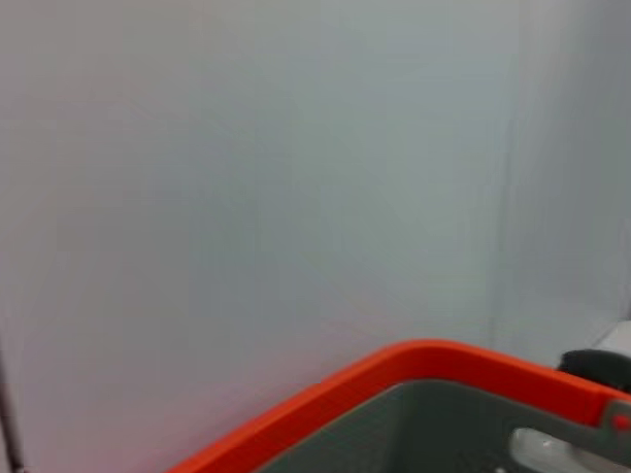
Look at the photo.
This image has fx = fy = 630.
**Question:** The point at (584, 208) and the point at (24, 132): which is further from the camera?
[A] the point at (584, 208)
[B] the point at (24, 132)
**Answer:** A

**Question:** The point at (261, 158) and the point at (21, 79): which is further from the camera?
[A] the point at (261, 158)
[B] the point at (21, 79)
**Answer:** A

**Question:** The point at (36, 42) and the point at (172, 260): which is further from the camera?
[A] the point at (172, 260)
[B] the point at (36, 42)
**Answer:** A

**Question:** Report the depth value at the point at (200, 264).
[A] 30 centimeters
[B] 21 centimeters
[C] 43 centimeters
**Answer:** A

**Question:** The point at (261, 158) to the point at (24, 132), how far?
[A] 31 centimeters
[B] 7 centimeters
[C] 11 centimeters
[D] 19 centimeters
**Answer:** C

